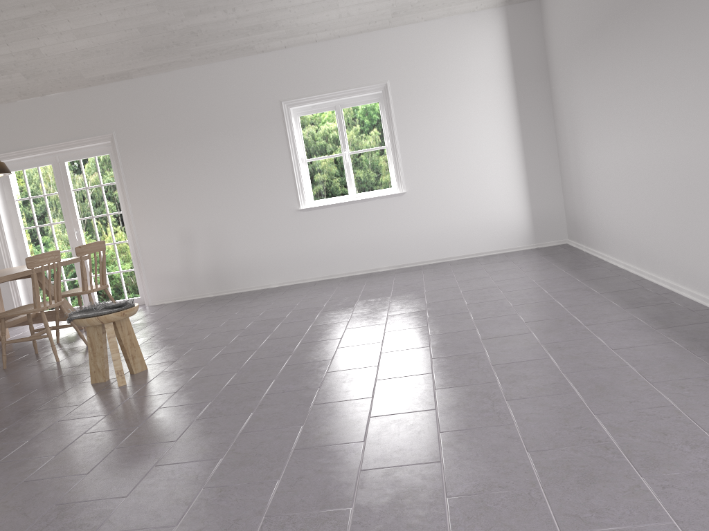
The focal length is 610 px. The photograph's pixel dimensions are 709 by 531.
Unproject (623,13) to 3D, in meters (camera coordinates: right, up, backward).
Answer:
(1.86, 1.74, -4.24)

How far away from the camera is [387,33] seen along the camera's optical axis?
6.71 meters

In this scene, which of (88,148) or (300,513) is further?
(88,148)

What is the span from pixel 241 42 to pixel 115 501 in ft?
18.0

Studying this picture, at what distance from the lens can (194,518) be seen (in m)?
2.11

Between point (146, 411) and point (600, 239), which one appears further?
point (600, 239)

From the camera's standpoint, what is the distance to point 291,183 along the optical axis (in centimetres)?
705

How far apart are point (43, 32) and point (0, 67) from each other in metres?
0.79

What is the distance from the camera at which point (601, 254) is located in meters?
5.61

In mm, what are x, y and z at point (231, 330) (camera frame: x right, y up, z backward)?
(-1036, -546, -5178)

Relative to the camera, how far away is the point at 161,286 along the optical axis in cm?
738

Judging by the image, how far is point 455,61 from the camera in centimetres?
669

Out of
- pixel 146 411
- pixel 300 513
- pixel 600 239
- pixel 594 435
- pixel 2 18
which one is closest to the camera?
pixel 300 513

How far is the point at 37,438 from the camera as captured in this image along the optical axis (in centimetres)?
322

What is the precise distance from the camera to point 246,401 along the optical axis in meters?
3.26

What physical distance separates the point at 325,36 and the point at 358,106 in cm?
84

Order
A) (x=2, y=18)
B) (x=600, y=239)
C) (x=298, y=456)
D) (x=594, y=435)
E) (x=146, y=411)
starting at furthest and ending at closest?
(x=2, y=18) → (x=600, y=239) → (x=146, y=411) → (x=298, y=456) → (x=594, y=435)

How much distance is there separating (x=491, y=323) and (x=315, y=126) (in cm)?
396

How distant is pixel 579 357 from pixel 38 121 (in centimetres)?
673

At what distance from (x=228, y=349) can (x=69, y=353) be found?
1759mm

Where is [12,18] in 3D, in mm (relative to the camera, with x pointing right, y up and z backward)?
(-3450, 2500, -6200)

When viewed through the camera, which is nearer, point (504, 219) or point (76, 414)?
point (76, 414)

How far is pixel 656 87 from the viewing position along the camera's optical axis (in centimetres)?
387
